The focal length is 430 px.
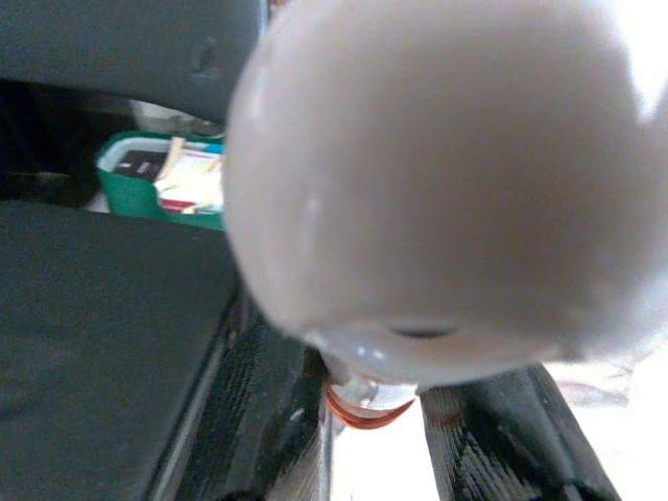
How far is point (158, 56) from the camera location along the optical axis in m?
0.365

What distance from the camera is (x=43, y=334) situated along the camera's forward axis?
40.8 centimetres

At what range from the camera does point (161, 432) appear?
0.356 meters

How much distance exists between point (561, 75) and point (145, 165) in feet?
3.239

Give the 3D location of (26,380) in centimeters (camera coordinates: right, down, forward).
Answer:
(-27.3, 11.4, 37.4)

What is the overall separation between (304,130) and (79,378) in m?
0.411

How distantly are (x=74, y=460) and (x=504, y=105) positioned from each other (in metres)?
0.403

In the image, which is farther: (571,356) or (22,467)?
(22,467)

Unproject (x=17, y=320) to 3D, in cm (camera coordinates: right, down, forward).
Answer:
(-31.4, 6.9, 41.7)

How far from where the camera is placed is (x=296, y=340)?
6.8 centimetres

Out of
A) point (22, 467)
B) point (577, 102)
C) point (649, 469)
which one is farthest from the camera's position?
point (649, 469)

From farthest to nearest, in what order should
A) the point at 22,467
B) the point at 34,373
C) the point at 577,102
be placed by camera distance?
the point at 34,373, the point at 22,467, the point at 577,102

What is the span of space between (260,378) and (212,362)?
0.379 m

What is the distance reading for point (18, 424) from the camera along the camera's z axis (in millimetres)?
347

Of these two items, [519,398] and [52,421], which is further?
[52,421]

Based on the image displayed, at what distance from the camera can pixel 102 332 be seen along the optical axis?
1.366 ft

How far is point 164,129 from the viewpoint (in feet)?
3.326

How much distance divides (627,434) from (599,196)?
0.978 m

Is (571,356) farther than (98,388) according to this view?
No

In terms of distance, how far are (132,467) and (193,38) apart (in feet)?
1.151

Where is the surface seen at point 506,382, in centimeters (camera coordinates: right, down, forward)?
(2.6, 2.0, 6.4)

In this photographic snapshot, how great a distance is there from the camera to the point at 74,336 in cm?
41.0

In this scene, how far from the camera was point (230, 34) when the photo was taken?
34.8cm
